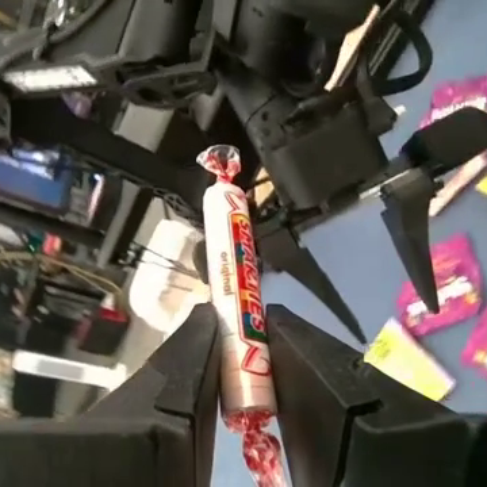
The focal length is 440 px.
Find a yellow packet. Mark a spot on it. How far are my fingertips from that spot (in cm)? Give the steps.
Where the fingertips would meet: pixel (250, 324), depth ≈ 11.0 cm
Yellow packet: pixel (394, 353), depth ≈ 38.6 cm
Forward = object depth - fingertip depth = 38.6 - 11.0 = 27.6 cm
Right of the fingertips ≈ 15.3 cm
Down from the fingertips ≈ 7.5 cm
Total distance = √(forward² + right² + down²) = √(27.6² + 15.3² + 7.5²) = 32.4 cm
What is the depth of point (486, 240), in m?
0.351
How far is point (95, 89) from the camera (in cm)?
31.6
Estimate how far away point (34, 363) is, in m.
3.737
